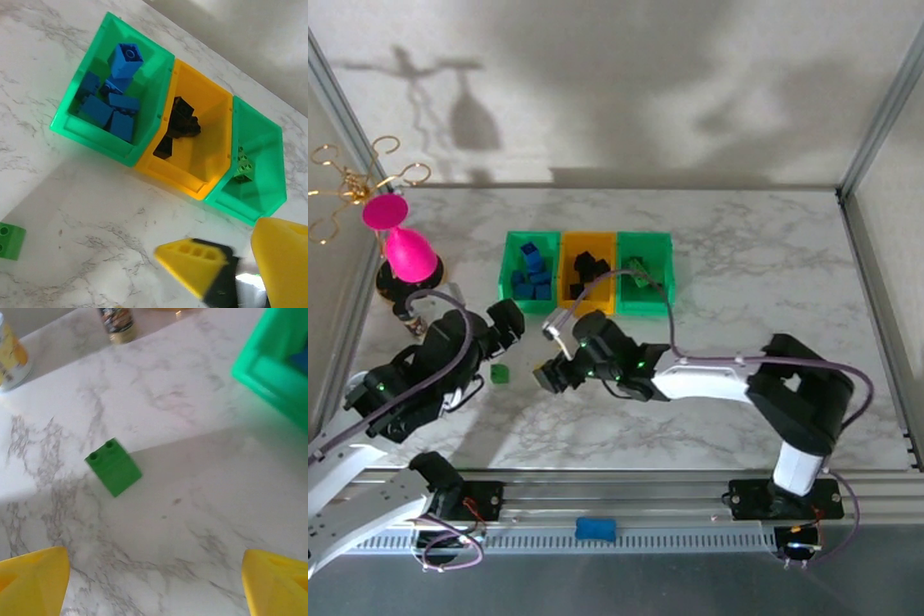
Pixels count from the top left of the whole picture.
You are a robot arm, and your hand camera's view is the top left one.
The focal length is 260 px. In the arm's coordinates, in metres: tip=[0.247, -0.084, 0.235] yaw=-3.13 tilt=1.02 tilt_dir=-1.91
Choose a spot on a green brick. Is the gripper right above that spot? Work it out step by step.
Green brick: at (8, 241)
Going straight down, the gripper lands at: (23, 248)
Offset right in the picture ≈ -0.020 m
Offset up in the picture ≈ 0.005 m
Picture right, in the arm's axes = (cos(yaw), sin(yaw)) = (cos(-3.13), sin(-3.13)) = (-1.000, -0.012)
Picture up, in the arm's axes = (-sin(yaw), cos(yaw)) = (0.012, -1.000)
Move = offset right * picture right + offset up * picture up = -0.020 * (-1.000, -0.012) + 0.005 * (0.012, -1.000) = (0.020, -0.005) m
New position = tip + move = (0.247, -0.084) + (0.020, -0.005) = (0.267, -0.089) m
Length of the move = sqrt(0.020^2 + (-0.005)^2) = 0.021 m
Lined up (within 0.02 m)? 0.021 >= 0.02, so no
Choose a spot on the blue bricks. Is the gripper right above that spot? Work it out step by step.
Blue bricks: at (108, 108)
Going straight down, the gripper lands at: (23, 248)
Offset right in the picture ≈ 0.078 m
Offset up in the picture ≈ 0.183 m
Picture right, in the arm's axes = (cos(yaw), sin(yaw)) = (cos(-3.13), sin(-3.13)) = (-1.000, -0.012)
Picture up, in the arm's axes = (-sin(yaw), cos(yaw)) = (0.012, -1.000)
Move = offset right * picture right + offset up * picture up = 0.078 * (-1.000, -0.012) + 0.183 * (0.012, -1.000) = (-0.076, -0.184) m
New position = tip + move = (0.247, -0.084) + (-0.076, -0.184) = (0.171, -0.268) m
Length of the move = sqrt((-0.076)^2 + (-0.184)^2) = 0.199 m
Lined up (within 0.02 m)? 0.199 >= 0.02, so no
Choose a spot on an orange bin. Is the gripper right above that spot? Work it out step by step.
Orange bin: at (203, 90)
Going straight down, the gripper lands at: (23, 248)
Offset right in the picture ≈ 0.233 m
Offset up in the picture ≈ 0.248 m
Picture right, in the arm's axes = (cos(yaw), sin(yaw)) = (cos(-3.13), sin(-3.13)) = (-1.000, -0.012)
Picture up, in the arm's axes = (-sin(yaw), cos(yaw)) = (0.012, -1.000)
Move = offset right * picture right + offset up * picture up = 0.233 * (-1.000, -0.012) + 0.248 * (0.012, -1.000) = (-0.230, -0.251) m
New position = tip + move = (0.247, -0.084) + (-0.230, -0.251) = (0.017, -0.335) m
Length of the move = sqrt((-0.230)^2 + (-0.251)^2) = 0.340 m
Lined up (within 0.02 m)? 0.340 >= 0.02, so no
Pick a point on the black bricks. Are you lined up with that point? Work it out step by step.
Black bricks: at (179, 124)
Going straight down, the gripper lands at: (23, 248)
Offset right in the picture ≈ 0.198 m
Offset up in the picture ≈ 0.188 m
Picture right, in the arm's axes = (cos(yaw), sin(yaw)) = (cos(-3.13), sin(-3.13)) = (-1.000, -0.012)
Picture up, in the arm's axes = (-sin(yaw), cos(yaw)) = (0.012, -1.000)
Move = offset right * picture right + offset up * picture up = 0.198 * (-1.000, -0.012) + 0.188 * (0.012, -1.000) = (-0.196, -0.190) m
New position = tip + move = (0.247, -0.084) + (-0.196, -0.190) = (0.051, -0.274) m
Length of the move = sqrt((-0.196)^2 + (-0.190)^2) = 0.273 m
Lined up (within 0.02 m)? 0.273 >= 0.02, so no
